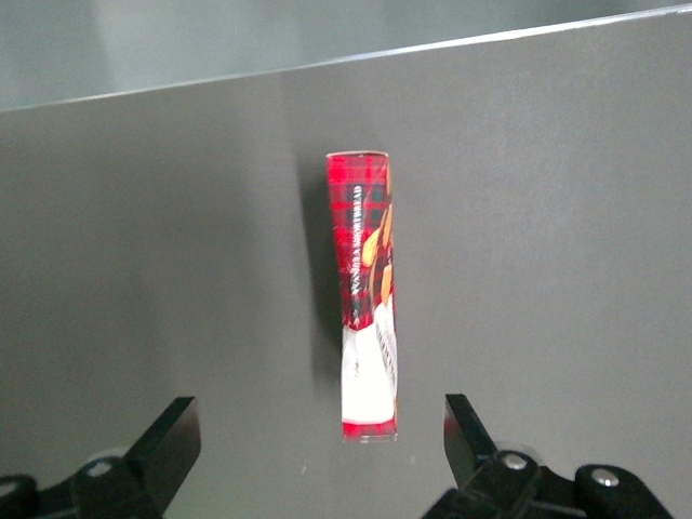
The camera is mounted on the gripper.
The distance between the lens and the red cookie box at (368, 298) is 0.294 m.
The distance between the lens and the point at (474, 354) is 0.402 m.
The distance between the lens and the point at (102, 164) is 0.395 m.
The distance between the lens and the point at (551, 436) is 0.411 m.
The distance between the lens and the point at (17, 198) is 0.407 m.
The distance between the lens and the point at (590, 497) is 0.089 m.
